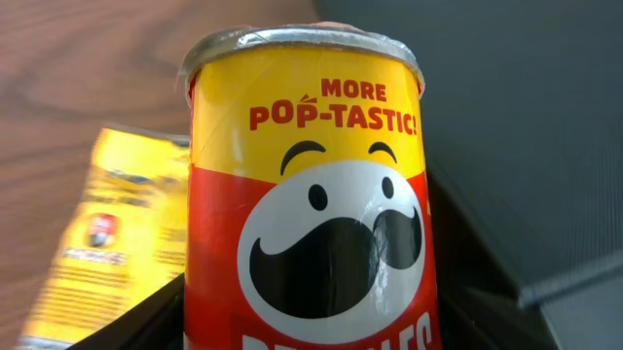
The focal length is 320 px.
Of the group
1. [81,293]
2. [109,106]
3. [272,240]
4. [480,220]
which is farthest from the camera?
[109,106]

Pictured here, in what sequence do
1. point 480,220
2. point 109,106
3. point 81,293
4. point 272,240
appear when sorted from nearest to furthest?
point 272,240
point 480,220
point 81,293
point 109,106

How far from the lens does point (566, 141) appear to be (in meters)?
0.121

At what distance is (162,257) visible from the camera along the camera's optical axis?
0.143 m

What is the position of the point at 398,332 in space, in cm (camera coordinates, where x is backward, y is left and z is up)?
(-6.1, -1.6, -3.0)

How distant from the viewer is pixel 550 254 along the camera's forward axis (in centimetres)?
9.7

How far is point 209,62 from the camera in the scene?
2.74 inches

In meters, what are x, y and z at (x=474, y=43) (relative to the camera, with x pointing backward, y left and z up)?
(-0.165, -0.085, 0.070)

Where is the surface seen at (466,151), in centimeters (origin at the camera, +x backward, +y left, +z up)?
(-12.6, -6.1, 1.0)

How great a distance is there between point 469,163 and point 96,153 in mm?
201

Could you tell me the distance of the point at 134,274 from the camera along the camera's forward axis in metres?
0.142

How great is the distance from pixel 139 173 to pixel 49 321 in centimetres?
7.9

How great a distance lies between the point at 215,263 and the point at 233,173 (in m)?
0.018

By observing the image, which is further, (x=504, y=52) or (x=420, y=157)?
(x=504, y=52)

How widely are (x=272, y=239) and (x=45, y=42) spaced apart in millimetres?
245

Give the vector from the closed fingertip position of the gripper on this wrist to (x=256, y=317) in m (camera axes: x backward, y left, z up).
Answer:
(0.037, 0.010, 0.007)

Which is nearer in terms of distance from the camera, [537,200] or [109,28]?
[537,200]

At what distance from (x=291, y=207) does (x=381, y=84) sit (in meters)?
0.033

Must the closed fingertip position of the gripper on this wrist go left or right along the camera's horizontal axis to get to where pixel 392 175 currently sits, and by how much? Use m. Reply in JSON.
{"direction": "right", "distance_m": 0.018}

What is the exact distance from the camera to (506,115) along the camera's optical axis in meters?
0.133

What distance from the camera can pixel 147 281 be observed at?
139 millimetres

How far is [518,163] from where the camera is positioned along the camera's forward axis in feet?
0.388

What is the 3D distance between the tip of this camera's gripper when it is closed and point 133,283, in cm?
9.3

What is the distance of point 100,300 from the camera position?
0.140m

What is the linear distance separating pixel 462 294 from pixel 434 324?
0.012 m

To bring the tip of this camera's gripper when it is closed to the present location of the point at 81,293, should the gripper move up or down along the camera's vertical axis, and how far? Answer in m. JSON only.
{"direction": "down", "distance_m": 0.021}
